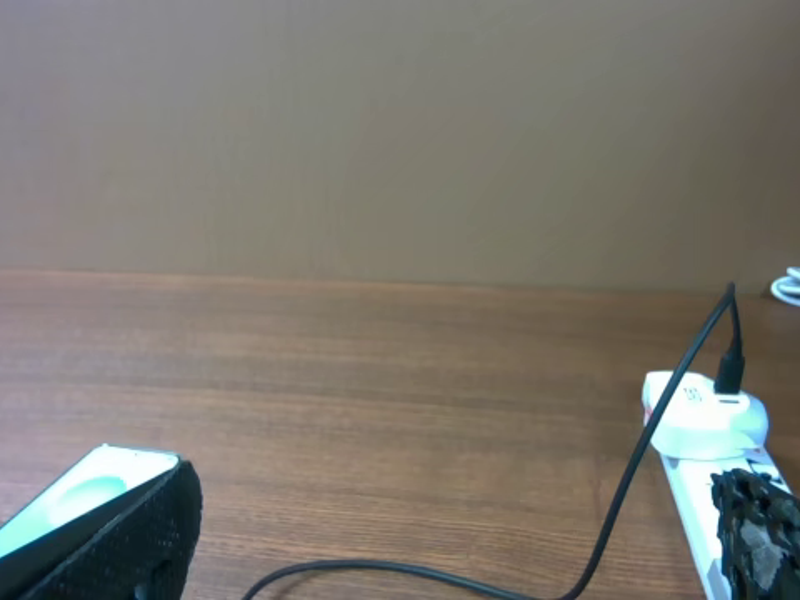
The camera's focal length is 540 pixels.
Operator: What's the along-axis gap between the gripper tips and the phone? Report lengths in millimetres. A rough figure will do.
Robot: 194 millimetres
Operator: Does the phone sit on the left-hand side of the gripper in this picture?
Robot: yes
